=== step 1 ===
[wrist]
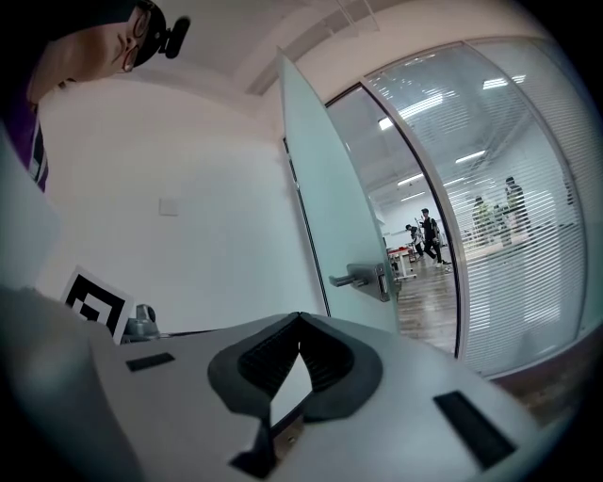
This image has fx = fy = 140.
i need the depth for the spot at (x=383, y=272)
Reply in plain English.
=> It's 8.9 in away.
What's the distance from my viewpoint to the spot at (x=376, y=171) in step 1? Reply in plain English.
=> Its depth is about 139.6 in.
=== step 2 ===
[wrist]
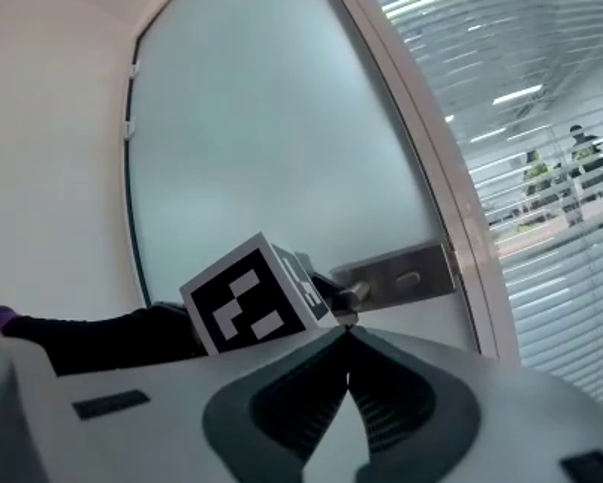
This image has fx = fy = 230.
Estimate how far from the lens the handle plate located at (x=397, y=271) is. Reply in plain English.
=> Around 10.4 in.
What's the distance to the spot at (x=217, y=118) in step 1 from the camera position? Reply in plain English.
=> 30.8 in or so.
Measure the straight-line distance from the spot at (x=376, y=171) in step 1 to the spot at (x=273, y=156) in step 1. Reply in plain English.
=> Straight line: 141.2 in.
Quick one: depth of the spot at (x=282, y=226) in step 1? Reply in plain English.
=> Depth: 40.1 in.
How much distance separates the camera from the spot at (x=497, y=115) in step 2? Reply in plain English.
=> Around 8.5 in.
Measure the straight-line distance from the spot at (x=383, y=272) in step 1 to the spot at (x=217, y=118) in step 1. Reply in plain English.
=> ~53.9 in
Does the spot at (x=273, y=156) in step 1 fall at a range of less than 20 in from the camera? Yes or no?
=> no
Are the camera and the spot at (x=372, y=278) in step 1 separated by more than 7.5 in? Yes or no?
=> yes
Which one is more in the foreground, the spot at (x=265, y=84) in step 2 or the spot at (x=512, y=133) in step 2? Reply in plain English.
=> Pretty sure it's the spot at (x=512, y=133) in step 2.
